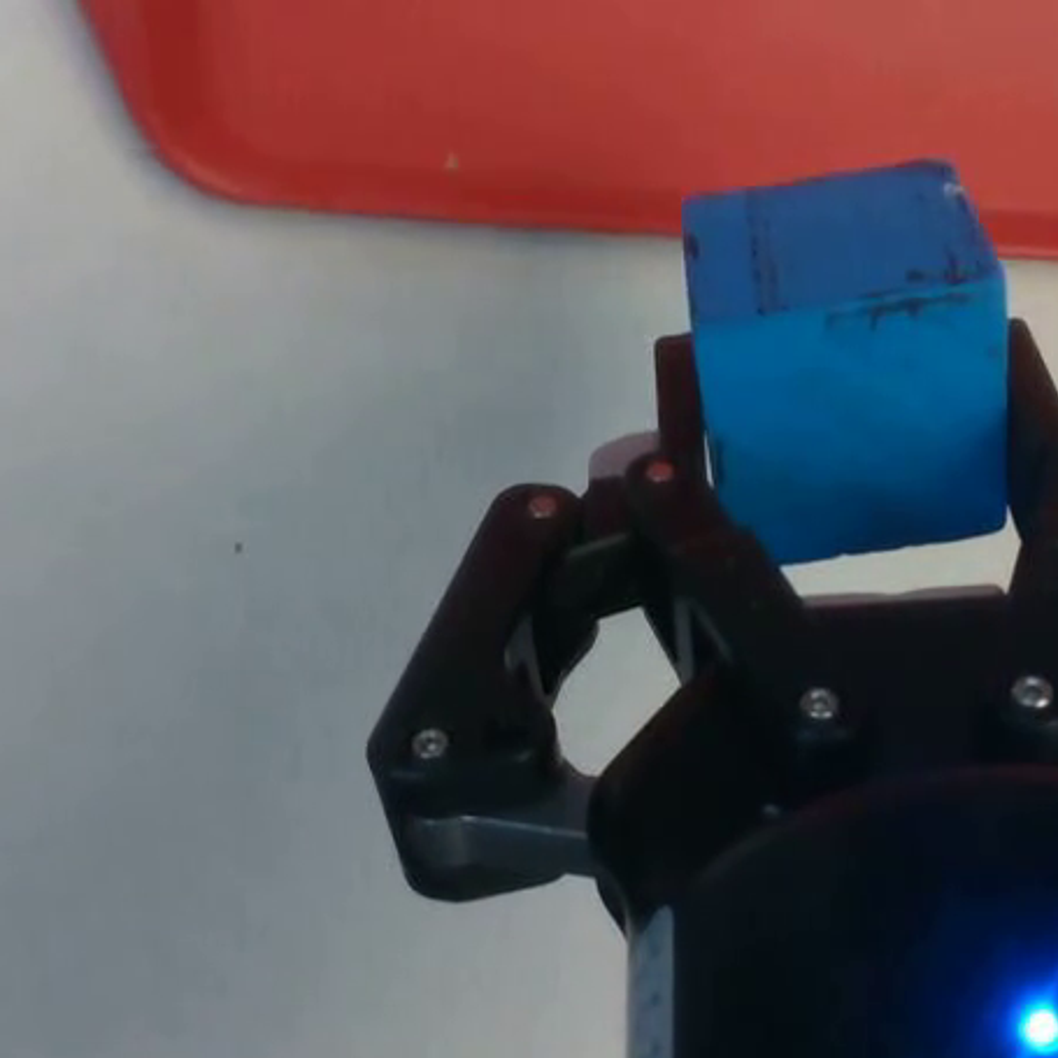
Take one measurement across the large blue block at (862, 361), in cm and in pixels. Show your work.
True span ~ 4.2 cm
Edges: (700, 384), (1009, 342)
Span in pixels = sqrt((1009 - 700)**2 + (384 - 342)**2) = 312 px
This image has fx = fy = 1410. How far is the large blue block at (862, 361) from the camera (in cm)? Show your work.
Depth = focal length * true span / span in pixels = 1410 * 4.2 / 312 = 19.0 cm
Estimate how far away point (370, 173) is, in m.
0.354
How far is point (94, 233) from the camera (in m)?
0.358
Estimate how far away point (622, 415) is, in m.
0.395
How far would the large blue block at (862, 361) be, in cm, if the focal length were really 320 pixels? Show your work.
Depth = focal length * true span / span in pixels = 320 * 4.2 / 312 = 4.3 cm
